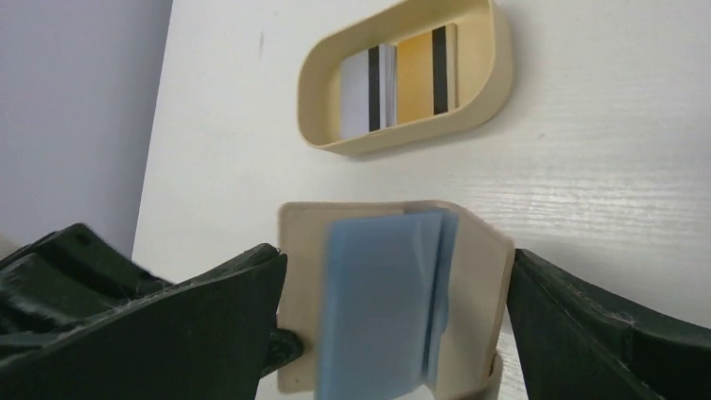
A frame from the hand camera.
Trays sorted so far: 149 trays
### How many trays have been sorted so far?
149 trays have been sorted so far.

### From the wrist camera, does the yellow card at <425, 75> show up left or right of the gripper?
right

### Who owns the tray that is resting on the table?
The photo can't show who owns it.

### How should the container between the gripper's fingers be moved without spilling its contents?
Keep it level and move slowly.

### Tell me how far the end effector's fingertips are from the credit cards at <374, 321>.
44 mm

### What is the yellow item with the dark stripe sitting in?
A cream-coloured tray.

